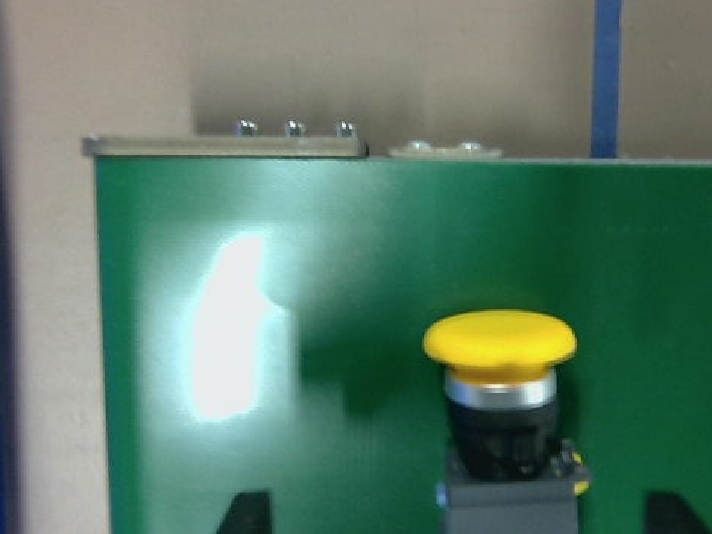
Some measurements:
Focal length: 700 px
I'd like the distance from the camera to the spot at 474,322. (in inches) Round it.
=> about 8 inches
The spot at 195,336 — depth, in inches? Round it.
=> about 8 inches
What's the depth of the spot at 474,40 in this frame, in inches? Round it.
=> about 10 inches
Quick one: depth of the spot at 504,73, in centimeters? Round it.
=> about 26 centimeters
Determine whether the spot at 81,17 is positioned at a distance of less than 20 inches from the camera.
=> yes
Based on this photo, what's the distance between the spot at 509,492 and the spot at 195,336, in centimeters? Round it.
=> about 10 centimeters
